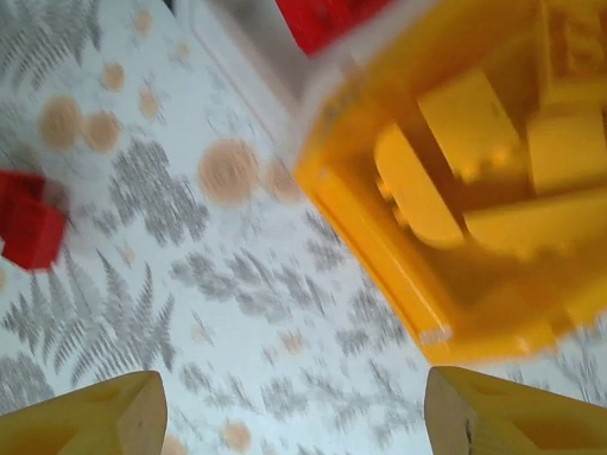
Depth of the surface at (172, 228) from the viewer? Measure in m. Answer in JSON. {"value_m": 0.303}
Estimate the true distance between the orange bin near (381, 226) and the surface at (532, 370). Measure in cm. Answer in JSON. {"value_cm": 10.7}
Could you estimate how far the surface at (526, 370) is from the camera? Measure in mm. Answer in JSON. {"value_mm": 236}
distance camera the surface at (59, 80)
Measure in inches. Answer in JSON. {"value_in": 13.2}
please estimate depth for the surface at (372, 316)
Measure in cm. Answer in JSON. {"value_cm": 26.1}
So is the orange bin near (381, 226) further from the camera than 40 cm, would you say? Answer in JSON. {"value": false}
